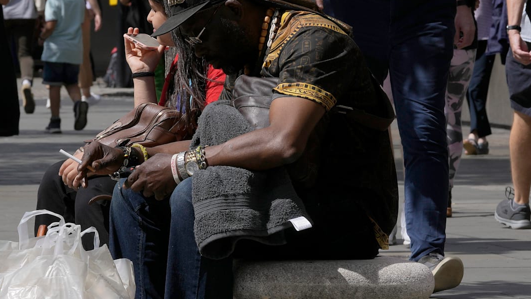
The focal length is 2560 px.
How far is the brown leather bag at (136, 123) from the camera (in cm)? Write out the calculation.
Endpoints: (98, 133), (185, 133)
Actual span ~ 28.9 cm
Span in pixels = 185 - 98 = 87 px
Depth = focal length * actual span / span in pixels = 2560 * 28.9 / 87 = 850.4 cm
